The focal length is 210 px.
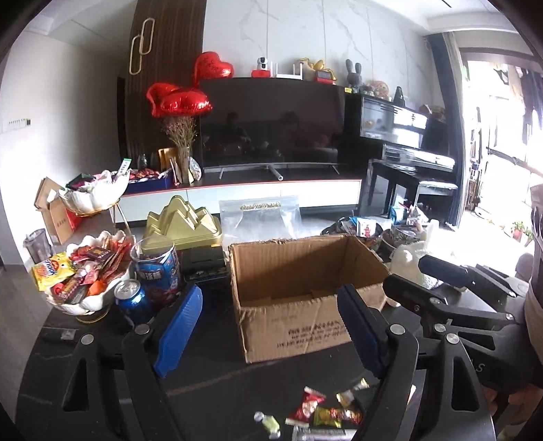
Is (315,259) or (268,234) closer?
(315,259)

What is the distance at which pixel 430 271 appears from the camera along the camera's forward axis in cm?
15.3

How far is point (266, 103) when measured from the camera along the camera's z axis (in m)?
1.443

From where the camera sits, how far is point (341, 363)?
289 millimetres

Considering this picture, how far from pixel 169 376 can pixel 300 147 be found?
1.700 m

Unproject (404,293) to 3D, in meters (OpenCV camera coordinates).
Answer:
(0.092, 0.049, 0.118)

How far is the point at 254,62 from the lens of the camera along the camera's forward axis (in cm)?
136.6

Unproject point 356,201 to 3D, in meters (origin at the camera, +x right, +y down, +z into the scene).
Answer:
(0.696, -0.162, 1.643)

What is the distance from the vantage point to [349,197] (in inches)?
63.49

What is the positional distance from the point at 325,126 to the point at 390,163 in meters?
0.606

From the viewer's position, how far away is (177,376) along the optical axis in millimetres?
255

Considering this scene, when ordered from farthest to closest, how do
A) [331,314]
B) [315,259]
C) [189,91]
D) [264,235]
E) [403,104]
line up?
[403,104]
[189,91]
[264,235]
[315,259]
[331,314]

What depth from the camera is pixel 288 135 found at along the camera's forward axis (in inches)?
62.90

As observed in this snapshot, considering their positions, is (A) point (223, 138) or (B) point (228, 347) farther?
(A) point (223, 138)

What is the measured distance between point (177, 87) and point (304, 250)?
150.9 centimetres

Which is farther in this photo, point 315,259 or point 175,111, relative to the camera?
point 175,111

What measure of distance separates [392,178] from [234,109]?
4.970 feet

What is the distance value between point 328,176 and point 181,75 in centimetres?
143.3

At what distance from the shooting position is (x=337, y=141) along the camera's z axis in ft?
5.571

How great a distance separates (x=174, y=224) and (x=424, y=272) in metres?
0.477

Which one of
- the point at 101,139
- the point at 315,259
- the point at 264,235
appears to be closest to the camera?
the point at 315,259

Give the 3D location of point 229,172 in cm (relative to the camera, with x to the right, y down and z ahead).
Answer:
(-33.5, -38.9, 164.4)

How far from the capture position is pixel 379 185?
6.706 ft
